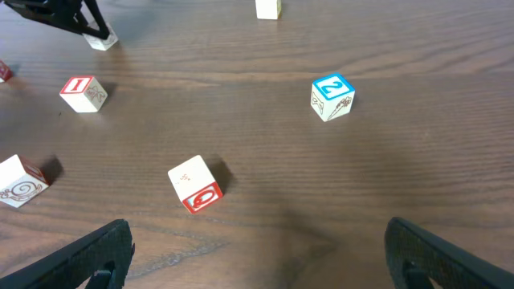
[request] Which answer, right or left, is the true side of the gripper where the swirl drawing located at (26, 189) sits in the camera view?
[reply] left
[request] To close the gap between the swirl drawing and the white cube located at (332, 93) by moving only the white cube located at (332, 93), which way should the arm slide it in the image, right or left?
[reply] left
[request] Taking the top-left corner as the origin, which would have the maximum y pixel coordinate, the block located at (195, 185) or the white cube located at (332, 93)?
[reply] the block
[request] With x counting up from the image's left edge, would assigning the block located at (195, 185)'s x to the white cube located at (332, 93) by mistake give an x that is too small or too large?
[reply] too small
